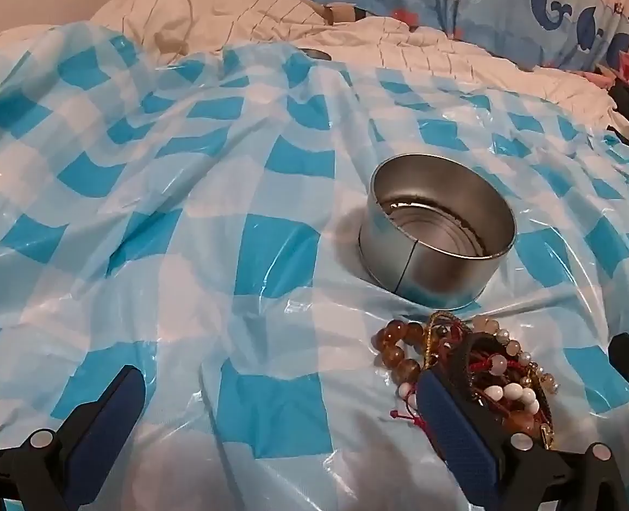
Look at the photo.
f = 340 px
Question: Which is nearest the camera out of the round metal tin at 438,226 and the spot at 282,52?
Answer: round metal tin at 438,226

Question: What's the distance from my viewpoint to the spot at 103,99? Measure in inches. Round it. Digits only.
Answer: 12

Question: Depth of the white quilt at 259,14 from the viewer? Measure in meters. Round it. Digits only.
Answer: 0.75

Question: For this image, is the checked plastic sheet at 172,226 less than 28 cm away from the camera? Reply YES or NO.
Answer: YES.

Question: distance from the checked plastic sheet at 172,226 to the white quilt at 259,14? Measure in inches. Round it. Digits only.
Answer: 33

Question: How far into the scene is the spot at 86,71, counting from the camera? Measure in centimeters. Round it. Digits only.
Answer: 27

